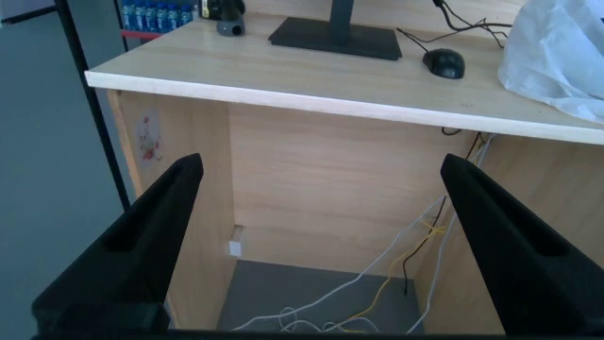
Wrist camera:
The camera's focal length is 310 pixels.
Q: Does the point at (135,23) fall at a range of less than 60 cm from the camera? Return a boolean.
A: false
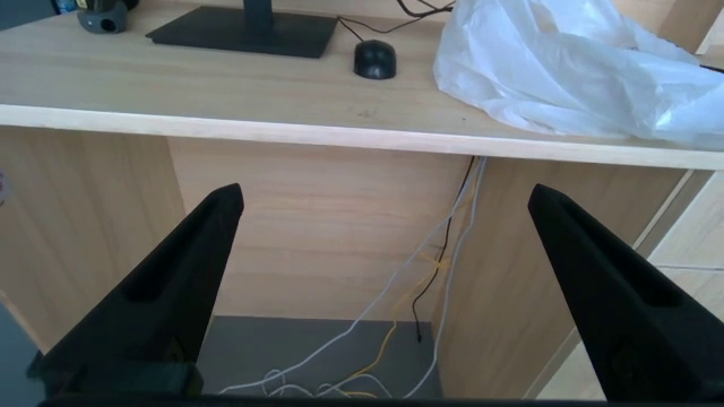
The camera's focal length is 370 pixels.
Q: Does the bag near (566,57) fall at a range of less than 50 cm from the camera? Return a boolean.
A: true
